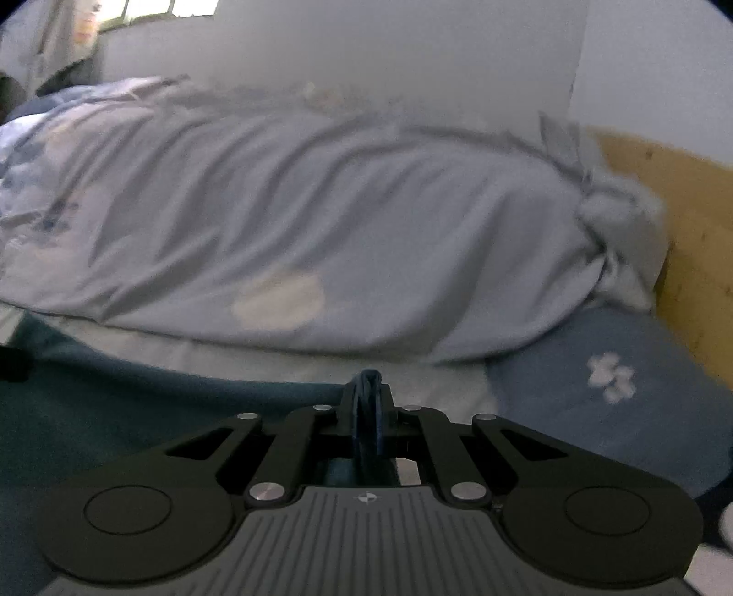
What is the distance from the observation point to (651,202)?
0.342m

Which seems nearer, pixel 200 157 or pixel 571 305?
pixel 571 305

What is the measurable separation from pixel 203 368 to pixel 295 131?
0.396m

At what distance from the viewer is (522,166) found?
1.496 feet

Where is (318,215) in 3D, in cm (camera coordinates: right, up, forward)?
(-6.0, 12.0, 42.3)

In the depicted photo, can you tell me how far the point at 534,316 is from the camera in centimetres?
35.1

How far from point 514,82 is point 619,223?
708 mm

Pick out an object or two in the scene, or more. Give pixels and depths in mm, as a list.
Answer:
- rumpled pale blue-grey duvet [320, 220]: 421 mm
- white wall [367, 50]: 750 mm

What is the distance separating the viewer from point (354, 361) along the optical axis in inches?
13.86

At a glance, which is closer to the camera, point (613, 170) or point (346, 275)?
point (346, 275)

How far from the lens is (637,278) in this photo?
1.159ft

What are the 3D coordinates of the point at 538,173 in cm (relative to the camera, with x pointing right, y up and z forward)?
(26.2, 20.7, 44.5)

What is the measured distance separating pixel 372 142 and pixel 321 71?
0.533 metres

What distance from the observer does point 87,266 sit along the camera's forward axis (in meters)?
0.348

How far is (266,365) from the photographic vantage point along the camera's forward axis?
0.317 meters

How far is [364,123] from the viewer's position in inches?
20.30

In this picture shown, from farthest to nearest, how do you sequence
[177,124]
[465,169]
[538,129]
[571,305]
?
[538,129]
[177,124]
[465,169]
[571,305]

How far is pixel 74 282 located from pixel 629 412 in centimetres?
62.2
